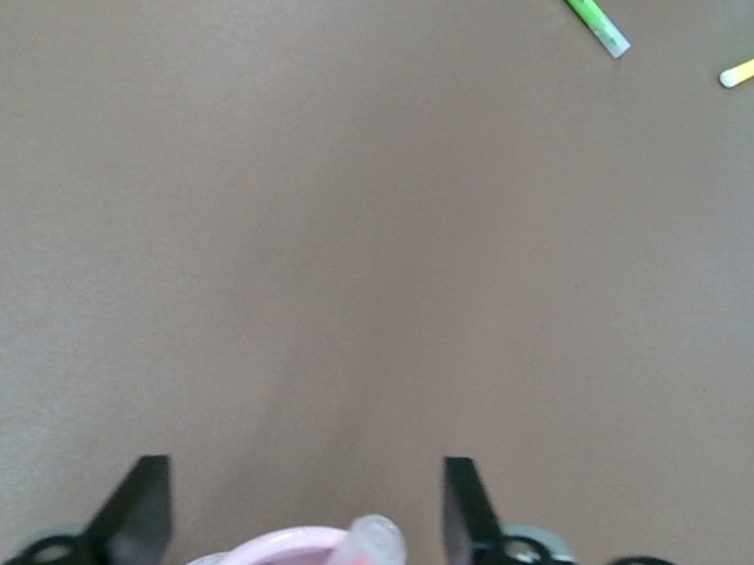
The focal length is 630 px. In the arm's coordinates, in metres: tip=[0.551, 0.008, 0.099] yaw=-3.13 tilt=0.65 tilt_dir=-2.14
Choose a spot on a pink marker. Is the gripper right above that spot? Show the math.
Pink marker: at (368, 556)
Where the gripper would land: (221, 507)
Error right in the image ≈ 0.023 m
Error up in the image ≈ -0.018 m
Image right, in the arm's axes = (cos(yaw), sin(yaw)) = (cos(-3.13), sin(-3.13)) = (-1.000, -0.012)
Image up, in the arm's axes = (-sin(yaw), cos(yaw)) = (0.012, -1.000)
Move = error right × image right + error up × image up = 0.023 × (-1.000, -0.012) + (-0.018) × (0.012, -1.000) = (-0.023, 0.018) m
Target = tip + move = (0.551, 0.008) + (-0.023, 0.018) = (0.528, 0.026) m
Distance to move = √((-0.023)² + 0.018²) = 0.029 m
Lined up (within 0.02 m)? 0.029 ≥ 0.02, so no
